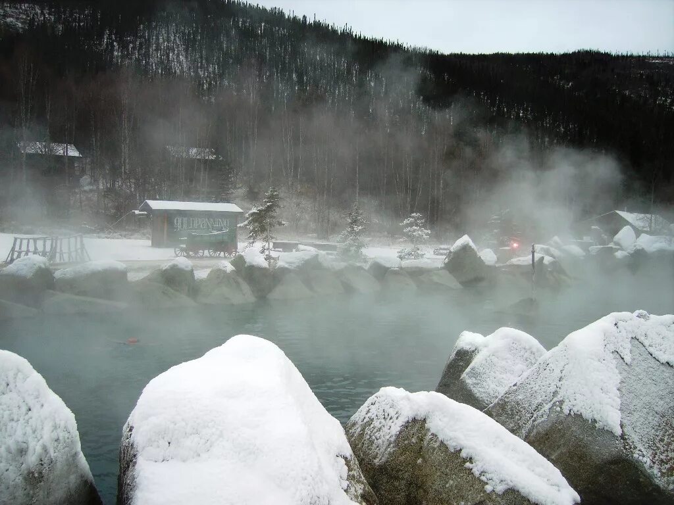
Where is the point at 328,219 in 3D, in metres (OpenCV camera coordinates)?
(-0.74, -2.71, 39.94)

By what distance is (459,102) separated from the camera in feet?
189

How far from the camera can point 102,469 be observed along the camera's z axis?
505 centimetres

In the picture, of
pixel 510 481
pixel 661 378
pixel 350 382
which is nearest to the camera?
pixel 510 481

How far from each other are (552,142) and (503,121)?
19.6 feet

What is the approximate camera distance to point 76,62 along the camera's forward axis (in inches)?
1932

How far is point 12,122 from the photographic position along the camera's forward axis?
120 feet

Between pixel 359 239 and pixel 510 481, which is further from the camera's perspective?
pixel 359 239

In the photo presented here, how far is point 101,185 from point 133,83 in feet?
40.0

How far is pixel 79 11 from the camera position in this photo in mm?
64812

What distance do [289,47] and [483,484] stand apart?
2882 inches

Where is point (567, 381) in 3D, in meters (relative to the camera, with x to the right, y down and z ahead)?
(1.73, 0.97, 3.61)

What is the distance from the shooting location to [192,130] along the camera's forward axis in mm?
47500

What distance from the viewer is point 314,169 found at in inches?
1865

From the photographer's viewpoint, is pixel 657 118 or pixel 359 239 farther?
pixel 657 118

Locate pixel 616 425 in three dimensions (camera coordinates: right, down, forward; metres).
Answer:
(1.97, 1.22, 3.39)

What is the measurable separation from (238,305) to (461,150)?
41256 mm

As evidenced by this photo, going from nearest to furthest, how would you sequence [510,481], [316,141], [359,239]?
[510,481] → [359,239] → [316,141]

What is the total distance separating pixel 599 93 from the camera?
244 ft

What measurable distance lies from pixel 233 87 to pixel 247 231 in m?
29.8

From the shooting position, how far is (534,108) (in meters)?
62.2

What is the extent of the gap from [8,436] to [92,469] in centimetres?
293
